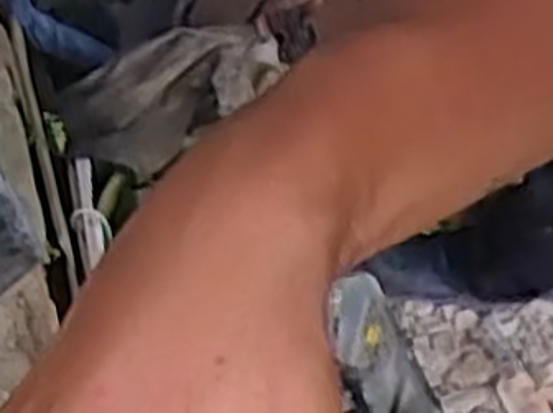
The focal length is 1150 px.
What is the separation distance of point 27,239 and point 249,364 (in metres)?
0.781

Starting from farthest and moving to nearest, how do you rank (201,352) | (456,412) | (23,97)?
(456,412)
(23,97)
(201,352)

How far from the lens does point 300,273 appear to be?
0.796 ft

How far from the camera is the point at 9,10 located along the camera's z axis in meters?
1.691

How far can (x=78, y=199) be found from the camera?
1.598m

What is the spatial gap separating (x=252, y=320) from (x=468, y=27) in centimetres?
10.9

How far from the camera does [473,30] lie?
0.976 ft

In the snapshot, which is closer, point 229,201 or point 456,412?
point 229,201

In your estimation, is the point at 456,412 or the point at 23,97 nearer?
the point at 23,97

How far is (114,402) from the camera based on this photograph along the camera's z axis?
226mm

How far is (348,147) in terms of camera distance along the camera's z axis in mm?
259

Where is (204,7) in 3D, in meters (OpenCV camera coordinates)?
(-0.115, -0.321, 1.832)

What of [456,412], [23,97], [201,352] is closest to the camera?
[201,352]

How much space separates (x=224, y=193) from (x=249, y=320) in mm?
28

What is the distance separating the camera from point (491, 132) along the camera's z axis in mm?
301

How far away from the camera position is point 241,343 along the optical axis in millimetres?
232

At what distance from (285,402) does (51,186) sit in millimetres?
1290

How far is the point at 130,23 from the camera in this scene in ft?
7.670

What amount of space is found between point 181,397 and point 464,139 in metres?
0.109

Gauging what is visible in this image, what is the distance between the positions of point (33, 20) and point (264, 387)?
160.9cm

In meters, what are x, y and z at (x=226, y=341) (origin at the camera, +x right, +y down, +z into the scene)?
(-0.010, 0.027, 0.231)

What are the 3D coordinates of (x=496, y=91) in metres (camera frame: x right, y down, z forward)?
(0.057, -0.030, 0.297)
